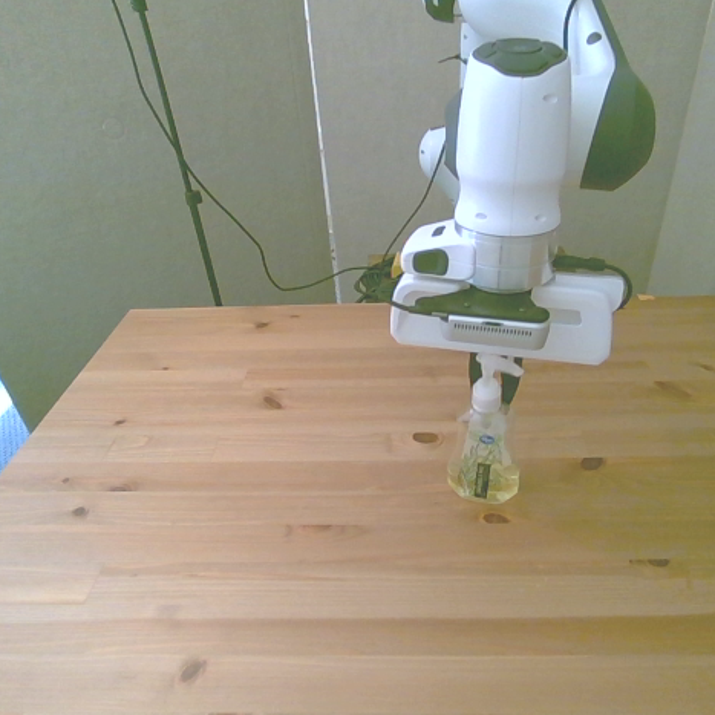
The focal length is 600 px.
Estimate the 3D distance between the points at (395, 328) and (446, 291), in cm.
6.4
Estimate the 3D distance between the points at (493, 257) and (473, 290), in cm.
4.7
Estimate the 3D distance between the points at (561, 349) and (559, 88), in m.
0.216
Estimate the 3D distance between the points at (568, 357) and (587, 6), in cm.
34.3
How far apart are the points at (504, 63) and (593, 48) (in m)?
0.193
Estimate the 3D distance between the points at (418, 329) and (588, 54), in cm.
30.3
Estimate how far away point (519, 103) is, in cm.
41.9
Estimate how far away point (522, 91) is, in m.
0.417
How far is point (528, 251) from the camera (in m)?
0.475
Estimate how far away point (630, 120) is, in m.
0.493
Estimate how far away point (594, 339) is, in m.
0.519
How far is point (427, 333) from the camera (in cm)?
55.7
